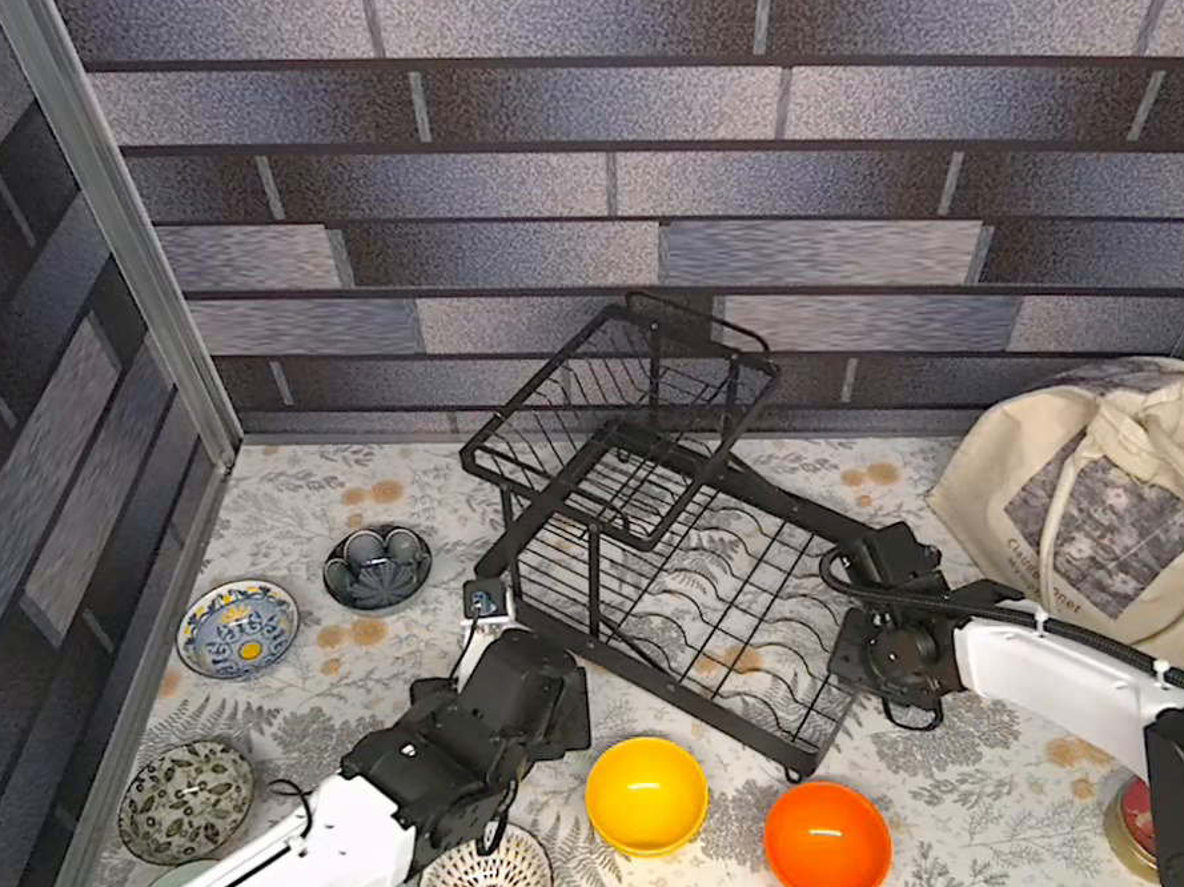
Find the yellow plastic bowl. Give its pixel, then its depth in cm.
(645, 797), 90.4 cm
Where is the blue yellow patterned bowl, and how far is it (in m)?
(240, 627), 1.041 m
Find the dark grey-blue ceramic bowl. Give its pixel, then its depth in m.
(372, 566), 1.078 m
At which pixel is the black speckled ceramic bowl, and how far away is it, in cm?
(203, 793), 92.0 cm
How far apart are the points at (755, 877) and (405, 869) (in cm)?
41.6
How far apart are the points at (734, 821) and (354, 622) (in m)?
0.46
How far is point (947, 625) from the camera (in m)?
0.68
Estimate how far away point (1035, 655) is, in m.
0.62
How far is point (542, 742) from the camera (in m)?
0.67
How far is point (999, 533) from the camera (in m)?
1.06
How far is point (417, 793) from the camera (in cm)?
57.3
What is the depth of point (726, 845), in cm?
90.1
